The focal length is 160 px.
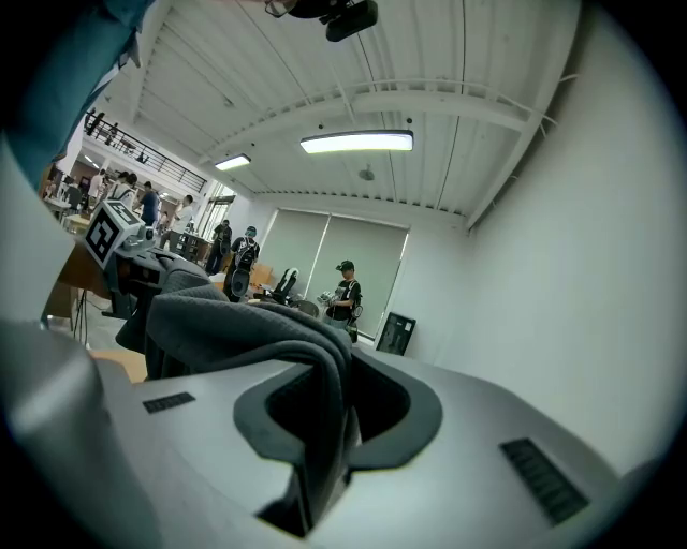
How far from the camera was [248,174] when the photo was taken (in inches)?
120.78

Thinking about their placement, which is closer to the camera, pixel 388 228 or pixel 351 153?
pixel 351 153

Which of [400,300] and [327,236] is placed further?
[327,236]

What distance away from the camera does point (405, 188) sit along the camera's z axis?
2.207 metres

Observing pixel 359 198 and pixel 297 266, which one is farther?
pixel 297 266

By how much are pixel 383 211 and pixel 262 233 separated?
9.655ft

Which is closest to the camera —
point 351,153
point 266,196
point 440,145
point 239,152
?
point 440,145

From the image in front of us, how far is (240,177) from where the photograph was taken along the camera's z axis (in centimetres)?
329.6

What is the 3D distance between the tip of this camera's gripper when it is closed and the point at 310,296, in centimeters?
331.7

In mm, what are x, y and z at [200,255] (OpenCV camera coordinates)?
(-4289, -526, 3955)

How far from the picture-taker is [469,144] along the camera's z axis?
1.067m

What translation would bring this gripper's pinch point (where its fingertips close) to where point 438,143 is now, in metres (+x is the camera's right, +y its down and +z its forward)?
(0.980, -1.376, 1.134)

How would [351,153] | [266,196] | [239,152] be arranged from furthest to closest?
1. [266,196]
2. [239,152]
3. [351,153]

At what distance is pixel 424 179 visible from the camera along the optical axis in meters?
1.862

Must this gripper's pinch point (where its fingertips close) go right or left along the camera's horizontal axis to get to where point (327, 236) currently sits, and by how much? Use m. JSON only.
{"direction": "left", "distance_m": 0.304}

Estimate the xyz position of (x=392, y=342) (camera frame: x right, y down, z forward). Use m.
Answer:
(0.671, 0.939, 2.041)

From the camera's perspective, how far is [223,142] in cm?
195.9

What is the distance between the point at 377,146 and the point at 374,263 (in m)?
1.950

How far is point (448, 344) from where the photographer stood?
2.045 metres

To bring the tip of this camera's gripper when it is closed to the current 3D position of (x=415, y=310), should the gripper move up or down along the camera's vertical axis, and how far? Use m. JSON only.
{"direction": "down", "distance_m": 0.527}

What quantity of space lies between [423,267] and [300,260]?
249.4cm

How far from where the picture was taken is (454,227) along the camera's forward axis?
229.4cm

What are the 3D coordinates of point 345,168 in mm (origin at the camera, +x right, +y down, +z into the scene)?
(38, -1586, 2216)

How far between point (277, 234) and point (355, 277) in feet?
7.675

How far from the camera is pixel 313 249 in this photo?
11.259ft

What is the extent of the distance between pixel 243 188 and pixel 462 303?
216.07 inches

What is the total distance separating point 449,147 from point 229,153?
3573mm
